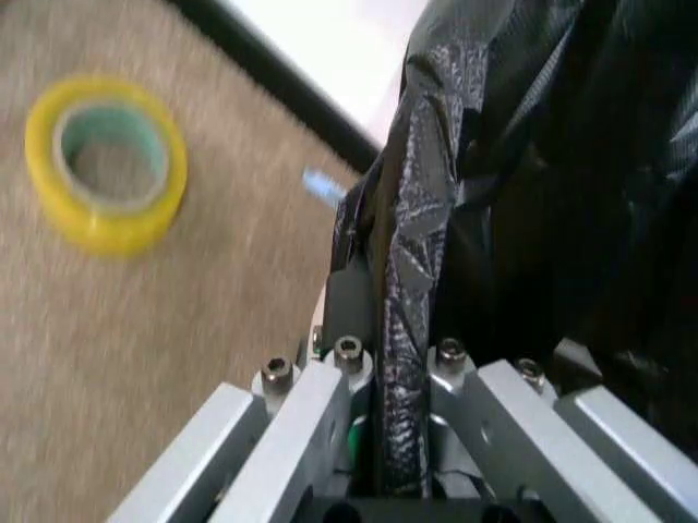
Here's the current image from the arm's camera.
Along the camera's viewing axis, the surface at (416,371) is 89 millimeters out.
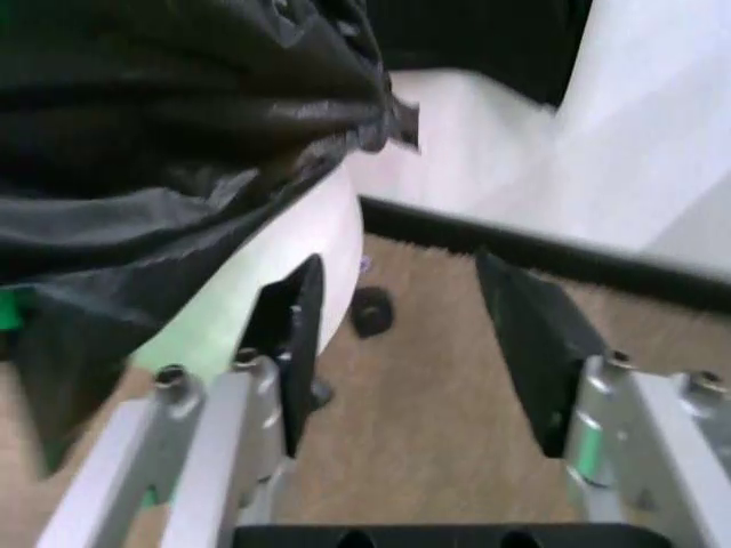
Along the camera's viewing axis, the surface at (425,312) is 522 millimeters out.
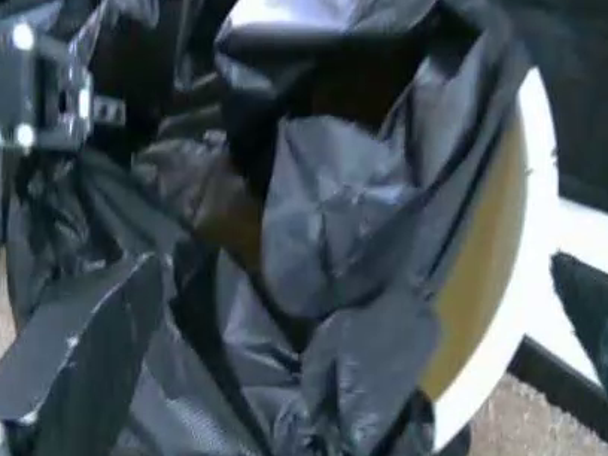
Along the camera's viewing axis, the surface at (572,29) is 382 millimeters out.
